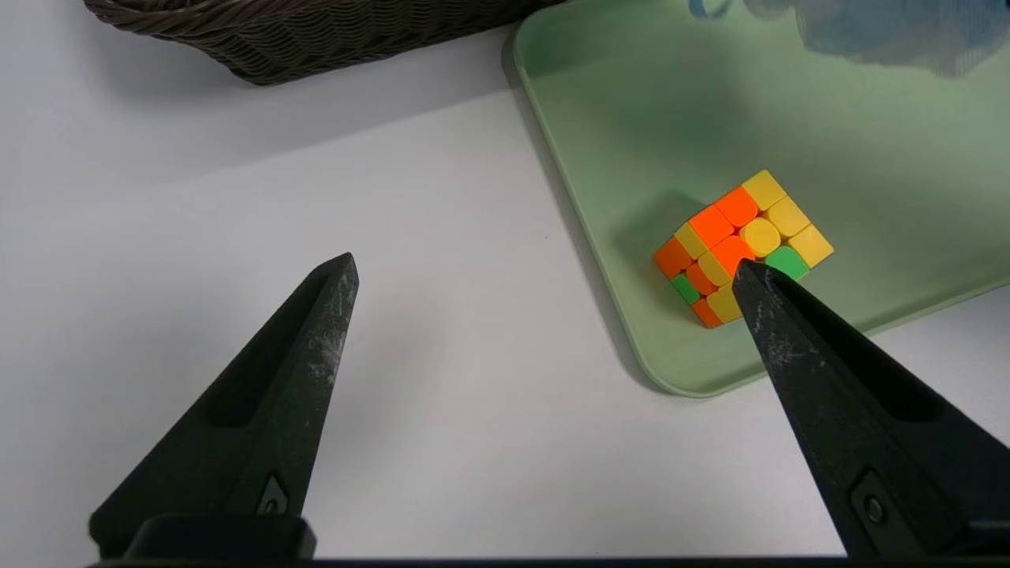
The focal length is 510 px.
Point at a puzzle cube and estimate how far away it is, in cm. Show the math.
Location: (755, 227)
Opposite edges: (681, 296), (798, 208)
Span in pixels = √((798 - 681)² + (296 - 208)²) = 146 px
True span ≈ 7.5 cm
Depth = focal length · true span / span in pixels = 510 · 7.5 / 146 = 26.2 cm
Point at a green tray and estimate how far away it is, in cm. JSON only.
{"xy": [682, 101], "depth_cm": 33.6}
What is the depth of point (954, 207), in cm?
32.4
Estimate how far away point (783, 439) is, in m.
0.28
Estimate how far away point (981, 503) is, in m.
0.06
